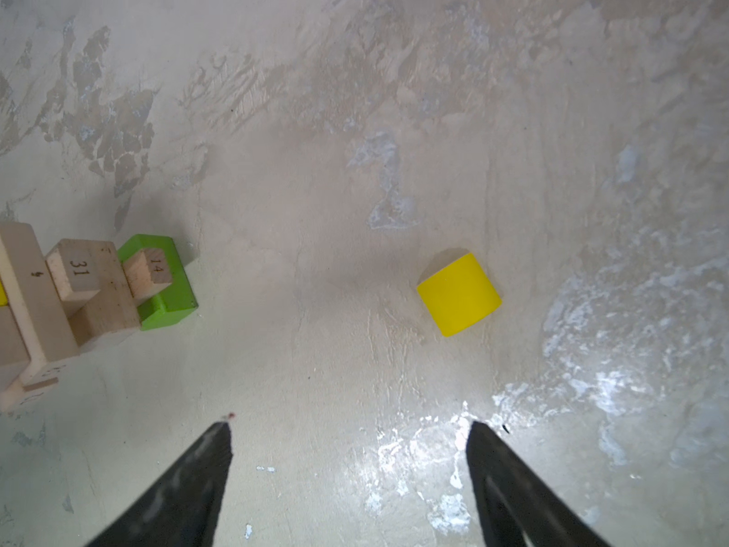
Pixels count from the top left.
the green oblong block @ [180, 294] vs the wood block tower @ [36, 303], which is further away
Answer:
The green oblong block
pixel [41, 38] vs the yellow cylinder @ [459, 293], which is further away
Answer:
Pixel [41, 38]
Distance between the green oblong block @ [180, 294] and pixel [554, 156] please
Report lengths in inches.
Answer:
10.0 inches
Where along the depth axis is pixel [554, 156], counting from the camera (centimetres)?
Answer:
15.9 centimetres
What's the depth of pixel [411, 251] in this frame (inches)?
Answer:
7.2 inches
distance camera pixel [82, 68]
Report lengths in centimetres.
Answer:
27.4 centimetres
